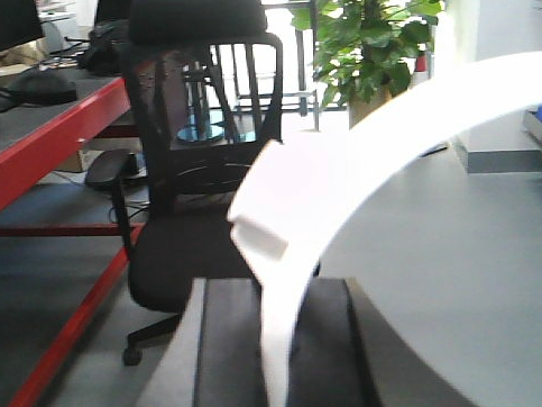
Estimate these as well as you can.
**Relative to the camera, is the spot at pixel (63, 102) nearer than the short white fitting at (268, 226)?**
No.

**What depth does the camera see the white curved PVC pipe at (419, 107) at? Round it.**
Approximately 0.1 m.

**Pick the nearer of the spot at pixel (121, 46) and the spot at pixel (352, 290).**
The spot at pixel (352, 290).

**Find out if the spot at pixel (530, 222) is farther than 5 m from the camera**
No.

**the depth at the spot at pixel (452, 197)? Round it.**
Approximately 2.6 m.

